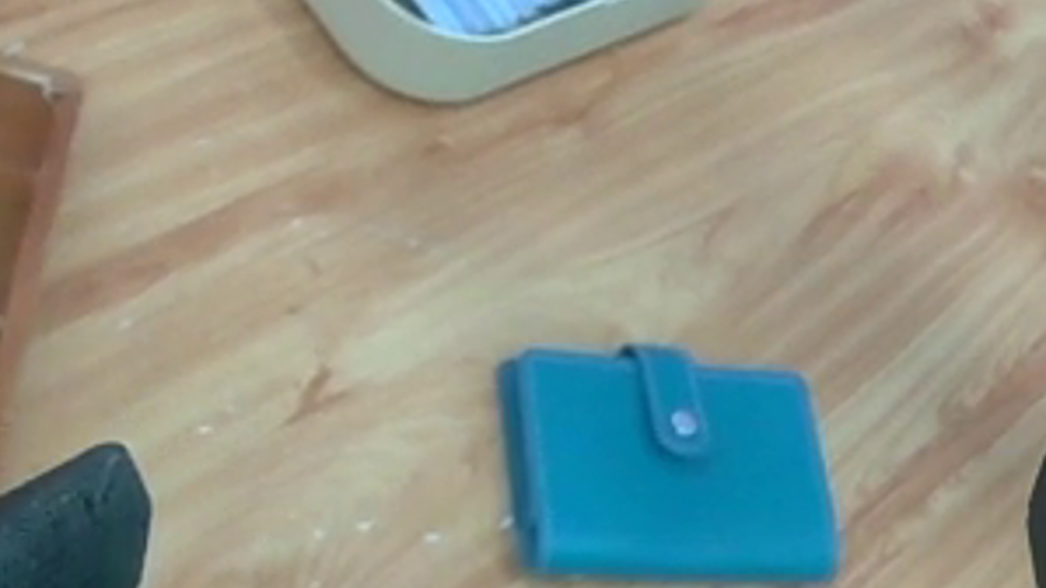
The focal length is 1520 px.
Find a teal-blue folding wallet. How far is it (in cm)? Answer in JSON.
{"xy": [669, 484], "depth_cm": 47.7}
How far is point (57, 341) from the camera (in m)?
0.438
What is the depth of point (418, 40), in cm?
50.8
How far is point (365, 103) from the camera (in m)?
0.532
